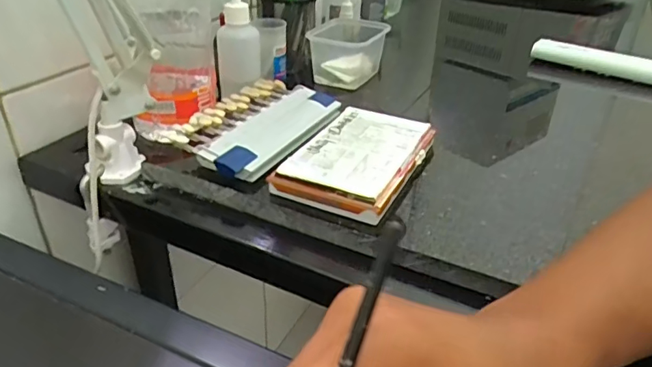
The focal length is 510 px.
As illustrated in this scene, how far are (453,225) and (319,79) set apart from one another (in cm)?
30.8

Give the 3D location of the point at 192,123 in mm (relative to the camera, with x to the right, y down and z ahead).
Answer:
(-122, -54, 462)

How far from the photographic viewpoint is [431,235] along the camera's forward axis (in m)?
0.368

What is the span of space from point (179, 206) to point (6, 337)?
0.553 ft

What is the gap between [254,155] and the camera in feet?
1.425

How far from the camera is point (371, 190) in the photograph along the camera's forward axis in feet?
1.246

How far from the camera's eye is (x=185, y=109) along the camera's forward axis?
49.9cm

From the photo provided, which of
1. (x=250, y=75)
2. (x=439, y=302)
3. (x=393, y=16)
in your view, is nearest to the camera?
(x=439, y=302)

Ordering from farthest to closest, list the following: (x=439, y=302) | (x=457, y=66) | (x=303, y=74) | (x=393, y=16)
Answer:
(x=457, y=66) > (x=393, y=16) > (x=303, y=74) > (x=439, y=302)

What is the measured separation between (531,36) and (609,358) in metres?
1.089

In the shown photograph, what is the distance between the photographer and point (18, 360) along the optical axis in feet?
1.335

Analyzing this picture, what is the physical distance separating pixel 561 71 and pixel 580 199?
0.362 meters

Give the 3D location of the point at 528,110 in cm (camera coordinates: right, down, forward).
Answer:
(53.5, -19.4, 133.8)

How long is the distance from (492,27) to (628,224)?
1191mm

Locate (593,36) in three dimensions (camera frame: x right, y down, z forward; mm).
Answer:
(675, -371, 1277)

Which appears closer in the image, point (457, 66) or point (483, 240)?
point (483, 240)

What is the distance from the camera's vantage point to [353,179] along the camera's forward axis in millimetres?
388

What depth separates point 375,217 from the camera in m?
0.371

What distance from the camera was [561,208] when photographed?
408 millimetres

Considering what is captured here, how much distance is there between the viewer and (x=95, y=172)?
1.432ft

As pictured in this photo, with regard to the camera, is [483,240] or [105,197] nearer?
[483,240]

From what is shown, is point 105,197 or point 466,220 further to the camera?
point 105,197

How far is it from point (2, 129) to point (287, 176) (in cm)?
28.4
